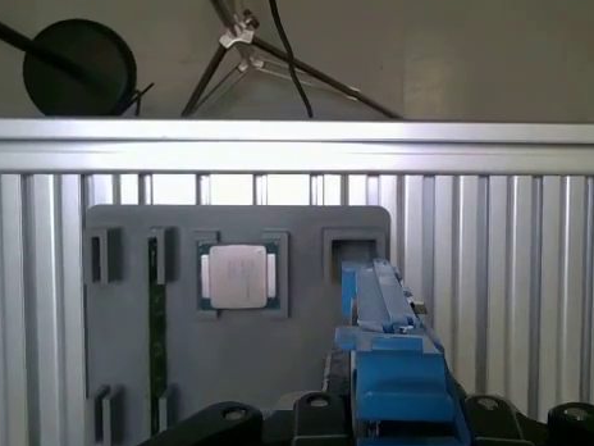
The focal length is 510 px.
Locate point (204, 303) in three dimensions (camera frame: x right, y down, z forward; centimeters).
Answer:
(-6.1, 5.3, 34.4)

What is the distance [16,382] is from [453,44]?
1104mm

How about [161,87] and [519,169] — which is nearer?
[519,169]

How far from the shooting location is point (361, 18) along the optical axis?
115.2 cm

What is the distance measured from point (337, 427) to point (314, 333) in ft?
0.823

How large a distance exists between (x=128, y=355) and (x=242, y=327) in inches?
3.09

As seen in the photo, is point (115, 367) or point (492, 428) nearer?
point (492, 428)

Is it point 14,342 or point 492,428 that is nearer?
point 492,428

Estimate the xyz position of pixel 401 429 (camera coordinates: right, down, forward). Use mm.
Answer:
(22, 43, 106)

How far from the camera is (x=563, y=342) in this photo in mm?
360

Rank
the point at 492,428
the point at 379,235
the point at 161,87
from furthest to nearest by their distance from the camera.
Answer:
the point at 161,87 > the point at 379,235 > the point at 492,428

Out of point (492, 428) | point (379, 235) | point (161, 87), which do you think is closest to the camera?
point (492, 428)

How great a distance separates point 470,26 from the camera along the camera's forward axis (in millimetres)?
1153

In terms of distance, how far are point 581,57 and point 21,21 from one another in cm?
129.4

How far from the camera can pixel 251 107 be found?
3.687 ft

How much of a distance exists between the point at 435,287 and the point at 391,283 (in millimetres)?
178

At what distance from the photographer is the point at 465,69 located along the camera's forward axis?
3.786 ft

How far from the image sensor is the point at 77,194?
0.357 meters

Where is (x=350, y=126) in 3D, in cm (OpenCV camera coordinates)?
(3.8, -6.8, 35.5)

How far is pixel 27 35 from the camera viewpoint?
45.44 inches

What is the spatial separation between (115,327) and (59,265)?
5.7 cm

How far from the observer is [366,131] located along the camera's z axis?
355 mm

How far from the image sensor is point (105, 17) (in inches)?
45.37
